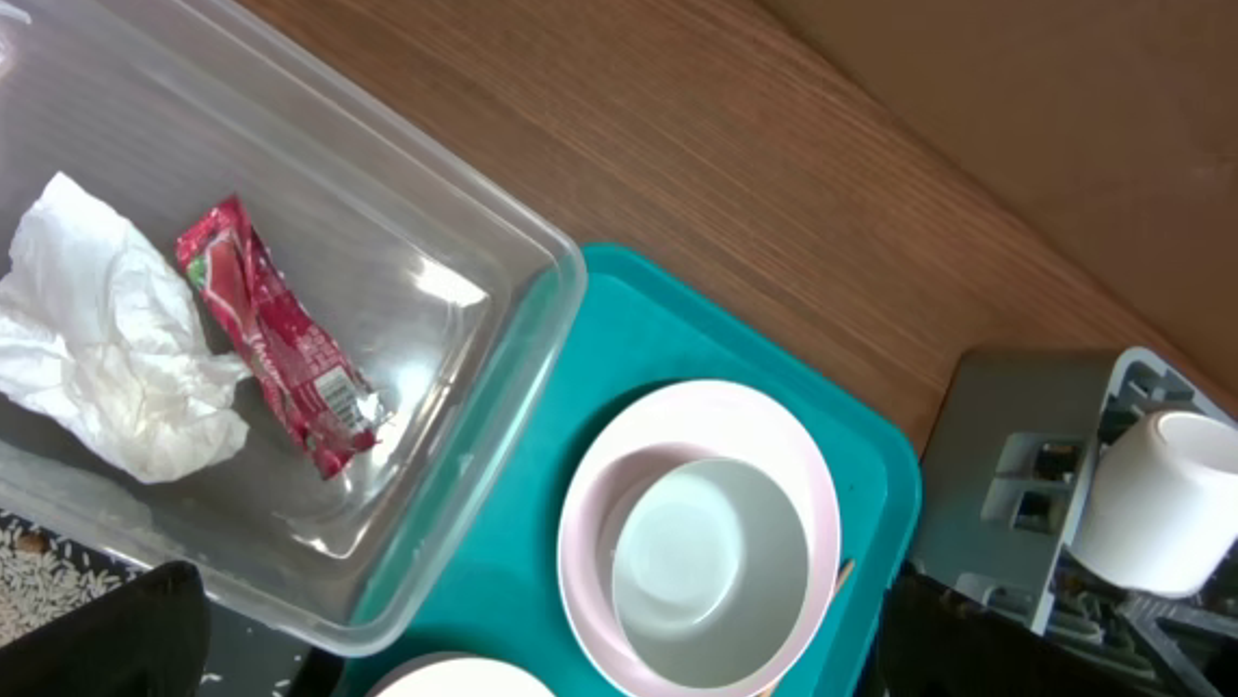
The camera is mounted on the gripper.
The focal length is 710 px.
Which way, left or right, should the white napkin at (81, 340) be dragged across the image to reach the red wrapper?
right
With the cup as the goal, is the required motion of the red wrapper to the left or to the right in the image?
right
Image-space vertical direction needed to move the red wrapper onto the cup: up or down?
down
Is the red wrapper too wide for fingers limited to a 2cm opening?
yes
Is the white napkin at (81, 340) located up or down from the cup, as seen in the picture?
up
